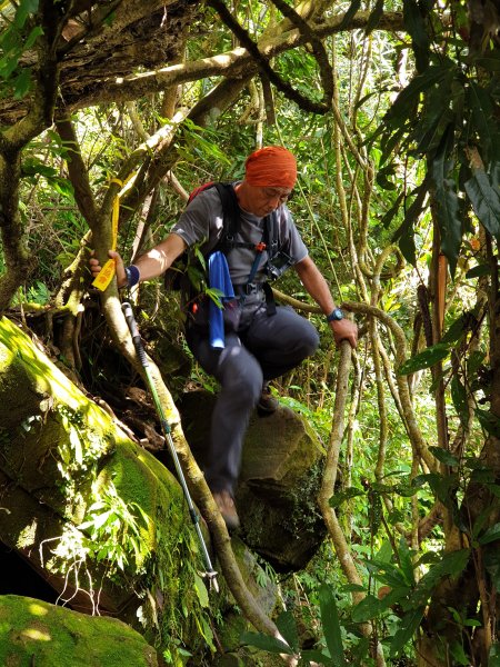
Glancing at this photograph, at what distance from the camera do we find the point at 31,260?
2.49 meters

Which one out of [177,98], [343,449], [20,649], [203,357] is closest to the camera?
[20,649]

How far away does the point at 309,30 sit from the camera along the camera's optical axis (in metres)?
2.47

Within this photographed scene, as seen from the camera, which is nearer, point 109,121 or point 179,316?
point 179,316

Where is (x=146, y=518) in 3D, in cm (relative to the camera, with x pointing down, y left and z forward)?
(73, 41, 303)

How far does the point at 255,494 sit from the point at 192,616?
1.03 meters

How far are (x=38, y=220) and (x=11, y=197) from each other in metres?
3.01

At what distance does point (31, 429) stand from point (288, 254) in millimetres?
1680

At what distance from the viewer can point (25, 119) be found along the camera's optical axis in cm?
203

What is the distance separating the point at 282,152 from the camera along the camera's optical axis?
352 centimetres

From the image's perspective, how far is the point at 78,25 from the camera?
232cm

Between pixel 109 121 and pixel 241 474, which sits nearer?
pixel 241 474

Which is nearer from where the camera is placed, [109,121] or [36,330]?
[36,330]

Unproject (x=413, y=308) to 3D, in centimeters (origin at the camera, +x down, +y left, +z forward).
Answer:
(-21, -138, 650)

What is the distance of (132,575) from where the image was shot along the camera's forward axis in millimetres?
2955

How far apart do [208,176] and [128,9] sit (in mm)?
3033

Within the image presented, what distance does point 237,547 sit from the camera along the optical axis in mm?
4078

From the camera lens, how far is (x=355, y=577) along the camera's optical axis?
8.73 feet

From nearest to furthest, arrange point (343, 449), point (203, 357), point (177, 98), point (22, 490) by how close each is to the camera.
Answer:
point (22, 490), point (203, 357), point (177, 98), point (343, 449)

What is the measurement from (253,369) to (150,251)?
727mm

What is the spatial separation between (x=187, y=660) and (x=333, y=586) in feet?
6.52

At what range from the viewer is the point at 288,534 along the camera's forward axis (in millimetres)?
4375

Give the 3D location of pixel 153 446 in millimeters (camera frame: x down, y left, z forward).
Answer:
(580, 494, 3971)
